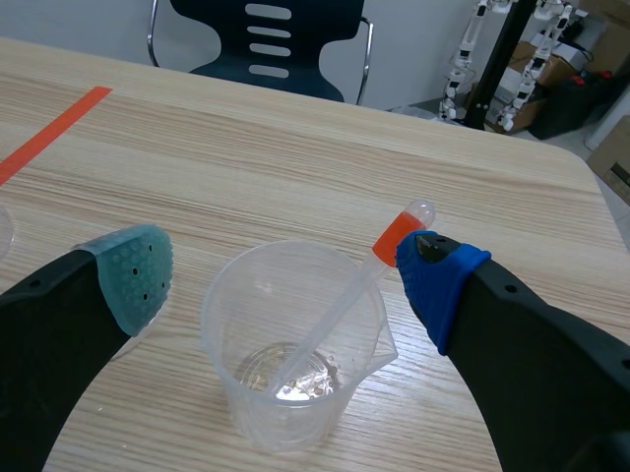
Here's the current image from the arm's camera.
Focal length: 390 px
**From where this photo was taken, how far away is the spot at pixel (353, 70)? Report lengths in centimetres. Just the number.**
139.8

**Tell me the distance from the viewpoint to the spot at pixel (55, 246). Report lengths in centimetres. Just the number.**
27.6

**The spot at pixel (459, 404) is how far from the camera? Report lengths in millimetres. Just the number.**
233

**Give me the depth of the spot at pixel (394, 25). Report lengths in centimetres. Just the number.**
137.8

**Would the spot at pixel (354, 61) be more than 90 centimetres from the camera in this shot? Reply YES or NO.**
YES

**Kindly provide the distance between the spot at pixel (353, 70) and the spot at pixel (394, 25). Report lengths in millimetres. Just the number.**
215

